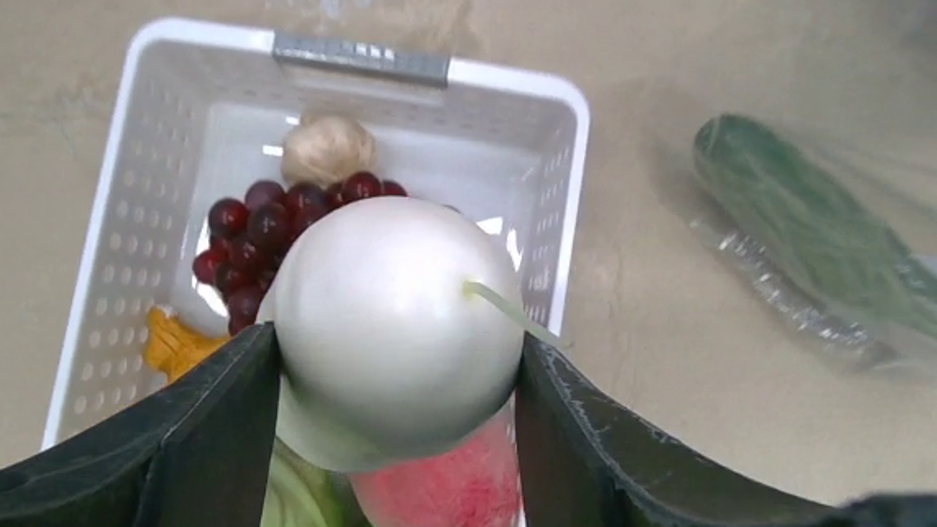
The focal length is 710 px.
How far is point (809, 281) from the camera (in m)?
0.38
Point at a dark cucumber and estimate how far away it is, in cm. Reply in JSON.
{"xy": [837, 252], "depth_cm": 37.1}
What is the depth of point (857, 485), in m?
0.37
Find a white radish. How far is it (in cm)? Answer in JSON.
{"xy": [397, 343], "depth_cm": 12.0}
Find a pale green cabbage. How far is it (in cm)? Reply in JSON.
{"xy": [301, 516], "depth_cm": 29.2}
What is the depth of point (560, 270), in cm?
30.2
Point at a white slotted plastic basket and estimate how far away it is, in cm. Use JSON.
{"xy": [479, 125], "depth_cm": 36.5}
